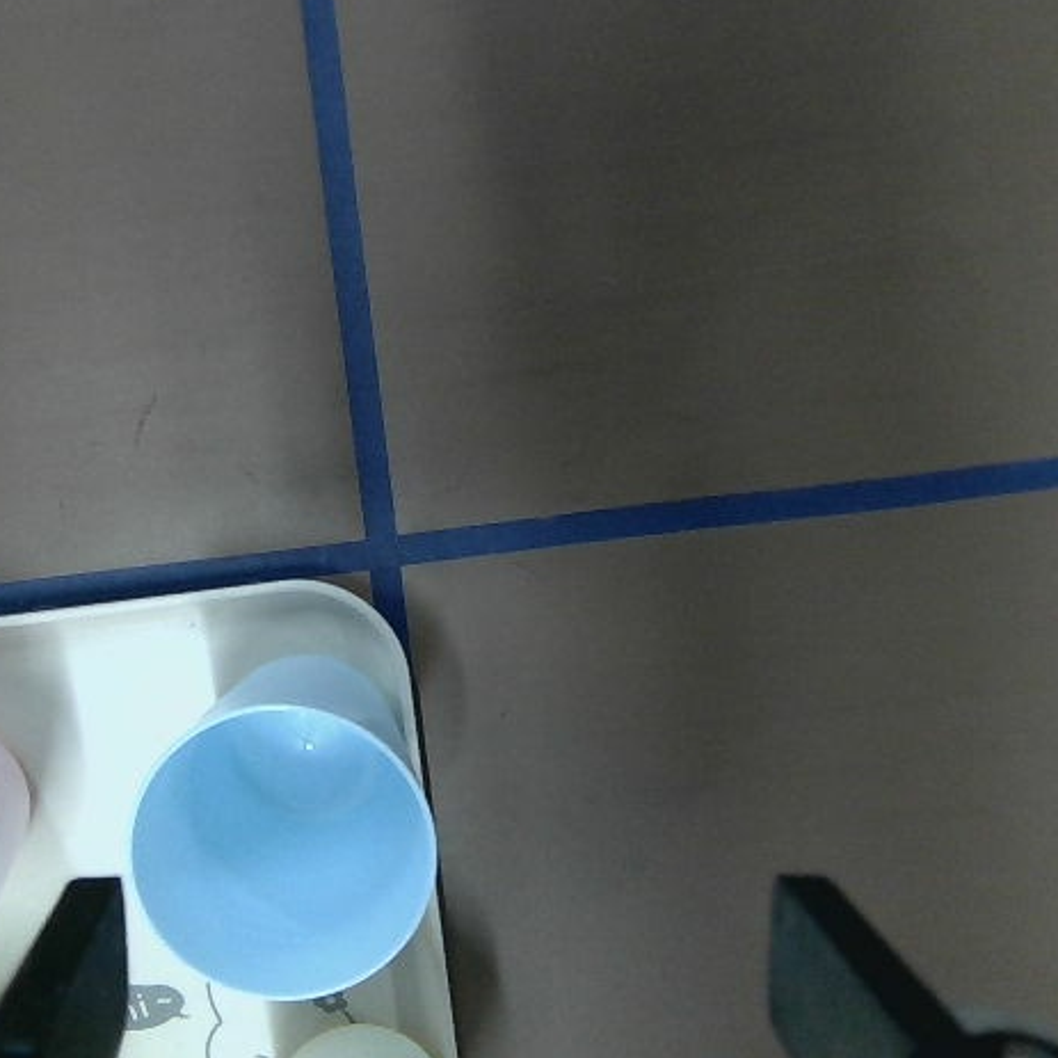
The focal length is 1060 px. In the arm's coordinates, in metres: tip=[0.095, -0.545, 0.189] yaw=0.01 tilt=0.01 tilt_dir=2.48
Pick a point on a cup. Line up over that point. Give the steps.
Cup: pixel (282, 830)
Where the gripper would land: (423, 634)
Offset right in the image ≈ -0.046 m
Offset up in the image ≈ -0.060 m
Image right, in the arm's axes = (cos(yaw), sin(yaw)) = (cos(0.01), sin(0.01)) = (1.000, 0.010)
Image up, in the arm's axes = (-sin(yaw), cos(yaw)) = (-0.010, 1.000)
Move = offset right × image right + offset up × image up = -0.046 × (1.000, 0.010) + (-0.060) × (-0.010, 1.000) = (-0.045, -0.060) m
Target = tip + move = (0.095, -0.545) + (-0.045, -0.060) = (0.050, -0.605) m
Length of the move = √((-0.045)² + (-0.060)²) = 0.075 m
Lined up already (within 0.02 m)? 0.075 ≥ 0.02, so no
